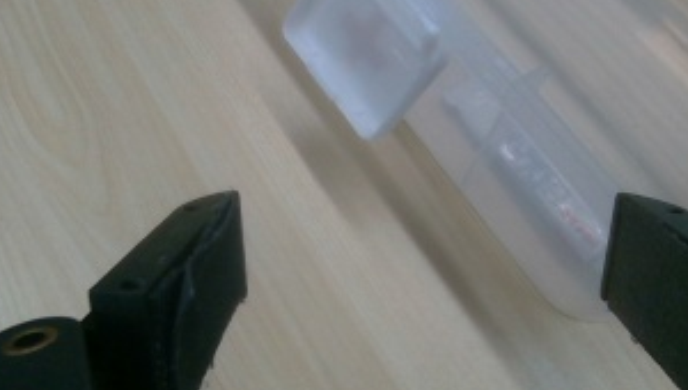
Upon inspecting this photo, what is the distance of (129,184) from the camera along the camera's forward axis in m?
0.25

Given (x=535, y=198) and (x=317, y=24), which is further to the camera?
(x=535, y=198)

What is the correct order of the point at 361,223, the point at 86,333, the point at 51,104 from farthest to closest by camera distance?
1. the point at 51,104
2. the point at 361,223
3. the point at 86,333

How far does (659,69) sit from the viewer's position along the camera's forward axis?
0.27 m

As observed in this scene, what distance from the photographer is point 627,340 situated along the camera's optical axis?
0.739 ft

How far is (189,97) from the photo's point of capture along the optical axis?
0.27m

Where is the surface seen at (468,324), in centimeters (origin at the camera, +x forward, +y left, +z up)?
(22.8, -5.8, -6.0)

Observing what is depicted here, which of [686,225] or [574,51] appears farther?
[574,51]

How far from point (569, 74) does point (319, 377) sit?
8.18 inches

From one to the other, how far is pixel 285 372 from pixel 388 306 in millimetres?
54

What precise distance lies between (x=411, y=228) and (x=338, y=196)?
0.04m

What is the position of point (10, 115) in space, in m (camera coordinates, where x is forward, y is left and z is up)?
(0.265, 0.170, 0.041)

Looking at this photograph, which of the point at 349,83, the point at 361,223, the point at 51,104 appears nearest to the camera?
the point at 349,83

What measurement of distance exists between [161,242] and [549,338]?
0.659 feet

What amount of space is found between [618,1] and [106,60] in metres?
0.30

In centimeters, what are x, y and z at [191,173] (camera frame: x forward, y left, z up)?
(25.4, 7.5, 1.1)

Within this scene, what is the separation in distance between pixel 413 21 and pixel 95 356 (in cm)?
14.2

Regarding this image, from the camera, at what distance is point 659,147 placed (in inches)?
10.09

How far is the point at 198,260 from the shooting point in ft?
0.26

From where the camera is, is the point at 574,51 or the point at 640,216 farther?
the point at 574,51

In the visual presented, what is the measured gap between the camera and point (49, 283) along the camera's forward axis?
0.24 meters

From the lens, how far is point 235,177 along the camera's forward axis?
252 mm

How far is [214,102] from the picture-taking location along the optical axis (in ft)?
0.87
